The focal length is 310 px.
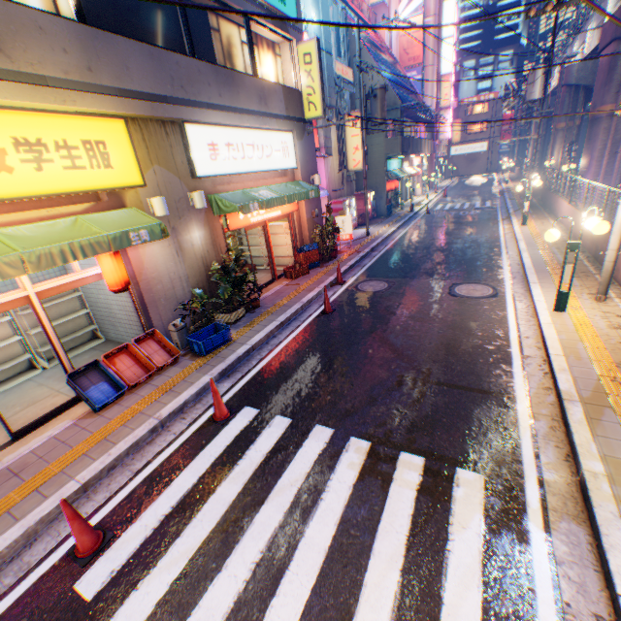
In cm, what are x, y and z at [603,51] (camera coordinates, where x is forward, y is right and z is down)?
(1683, 1586, -1401)

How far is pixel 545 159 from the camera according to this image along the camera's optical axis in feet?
98.0

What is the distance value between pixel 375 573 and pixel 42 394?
7694 millimetres

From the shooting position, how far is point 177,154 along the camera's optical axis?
26.1 ft

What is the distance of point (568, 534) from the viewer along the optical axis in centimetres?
340

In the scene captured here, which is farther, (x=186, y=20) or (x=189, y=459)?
(x=186, y=20)

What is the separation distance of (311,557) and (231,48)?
1285 cm

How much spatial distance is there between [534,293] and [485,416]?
528 cm

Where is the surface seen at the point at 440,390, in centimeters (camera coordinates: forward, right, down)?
(577, 241, 149)

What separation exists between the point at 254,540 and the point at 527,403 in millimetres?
4731

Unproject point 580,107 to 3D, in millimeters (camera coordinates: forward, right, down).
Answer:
(26328, 22914, -17237)

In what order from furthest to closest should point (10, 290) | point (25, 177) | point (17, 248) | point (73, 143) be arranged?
1. point (10, 290)
2. point (73, 143)
3. point (25, 177)
4. point (17, 248)

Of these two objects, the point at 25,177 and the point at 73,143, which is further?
the point at 73,143

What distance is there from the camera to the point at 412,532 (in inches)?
143

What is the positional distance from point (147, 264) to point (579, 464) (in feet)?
28.6

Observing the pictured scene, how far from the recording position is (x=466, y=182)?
46188 mm

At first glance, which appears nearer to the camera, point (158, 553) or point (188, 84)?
point (158, 553)

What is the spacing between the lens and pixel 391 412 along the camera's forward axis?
17.7 ft

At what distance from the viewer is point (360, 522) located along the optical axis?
3801 millimetres

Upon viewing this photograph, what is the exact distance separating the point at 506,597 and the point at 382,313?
6613 mm

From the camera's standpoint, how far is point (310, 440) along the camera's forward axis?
200 inches

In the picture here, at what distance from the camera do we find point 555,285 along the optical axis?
8836 millimetres

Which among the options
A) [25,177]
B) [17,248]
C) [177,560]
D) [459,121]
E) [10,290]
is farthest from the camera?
[459,121]
